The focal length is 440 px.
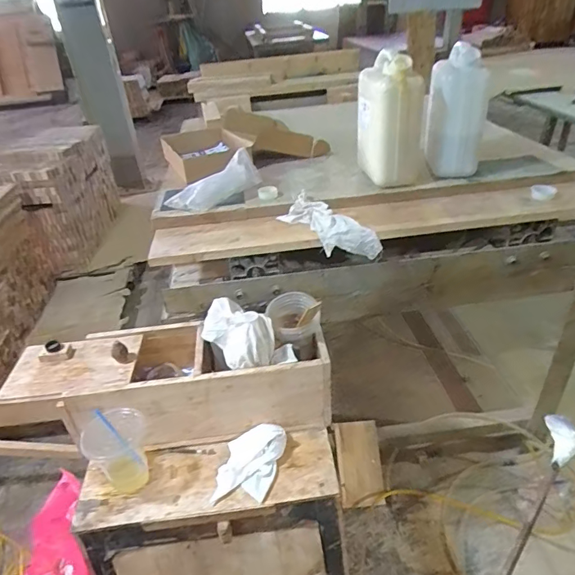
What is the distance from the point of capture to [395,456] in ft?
4.872

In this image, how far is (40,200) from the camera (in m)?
2.023

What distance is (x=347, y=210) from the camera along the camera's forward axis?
1038 mm

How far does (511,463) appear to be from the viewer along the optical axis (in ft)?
4.725

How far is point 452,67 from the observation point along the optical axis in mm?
1012

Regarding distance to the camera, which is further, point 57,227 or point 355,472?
point 57,227

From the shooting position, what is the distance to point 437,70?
1105 mm

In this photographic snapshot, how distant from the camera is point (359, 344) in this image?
2.013 m

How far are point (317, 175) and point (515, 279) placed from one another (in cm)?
57.8

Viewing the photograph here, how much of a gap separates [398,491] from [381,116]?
44.31 inches

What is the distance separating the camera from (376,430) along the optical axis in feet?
4.513

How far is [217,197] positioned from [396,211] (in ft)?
1.409

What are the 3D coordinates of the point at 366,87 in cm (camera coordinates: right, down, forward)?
(19.0, -48.1, 105.0)

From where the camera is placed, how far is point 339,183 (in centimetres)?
115.5

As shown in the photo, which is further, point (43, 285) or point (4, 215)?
point (43, 285)

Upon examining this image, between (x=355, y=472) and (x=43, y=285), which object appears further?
(x=43, y=285)

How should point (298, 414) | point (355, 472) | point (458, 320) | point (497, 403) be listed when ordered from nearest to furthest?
point (298, 414) → point (355, 472) → point (497, 403) → point (458, 320)

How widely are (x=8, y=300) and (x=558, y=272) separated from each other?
1946mm

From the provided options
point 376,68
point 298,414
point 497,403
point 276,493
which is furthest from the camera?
point 497,403

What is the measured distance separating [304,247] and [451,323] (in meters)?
1.303

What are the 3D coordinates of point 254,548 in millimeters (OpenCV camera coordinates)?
(-66, 523, 875)

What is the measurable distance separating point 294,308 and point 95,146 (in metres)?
1.843

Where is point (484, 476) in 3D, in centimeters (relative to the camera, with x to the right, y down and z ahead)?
(64.3, 61.7, 142.9)
